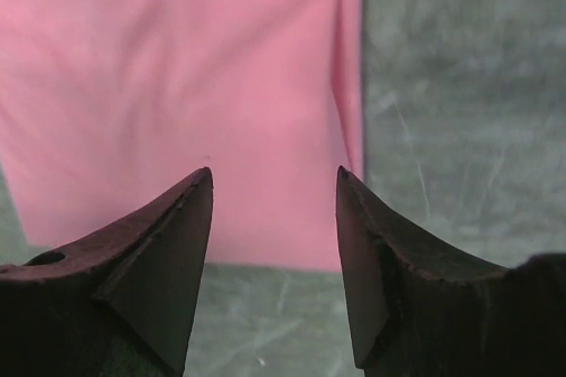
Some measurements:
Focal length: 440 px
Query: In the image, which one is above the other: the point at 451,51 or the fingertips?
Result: the point at 451,51
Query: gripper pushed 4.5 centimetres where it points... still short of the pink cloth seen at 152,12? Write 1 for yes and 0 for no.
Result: 1
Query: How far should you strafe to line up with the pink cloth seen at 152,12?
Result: left by 61 millimetres
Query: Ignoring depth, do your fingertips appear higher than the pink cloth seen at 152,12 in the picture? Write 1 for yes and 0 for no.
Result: 0
